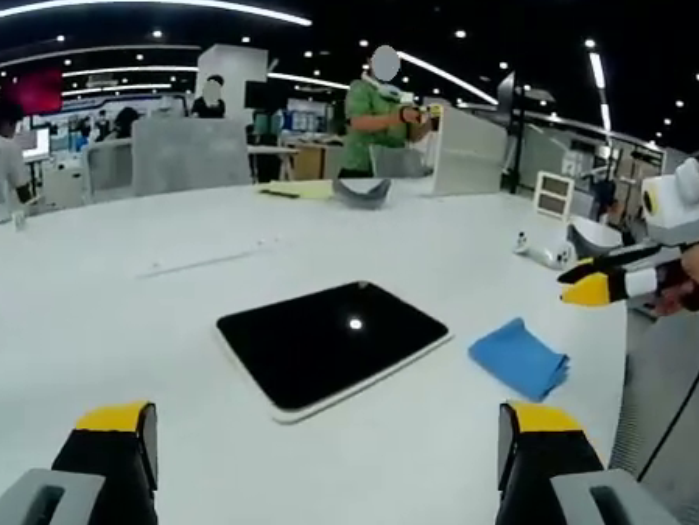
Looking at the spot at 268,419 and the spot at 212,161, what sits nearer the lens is the spot at 268,419.
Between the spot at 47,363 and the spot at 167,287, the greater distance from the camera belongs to the spot at 167,287.
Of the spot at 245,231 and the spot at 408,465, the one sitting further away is the spot at 245,231.
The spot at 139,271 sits 43.4 cm from the camera.
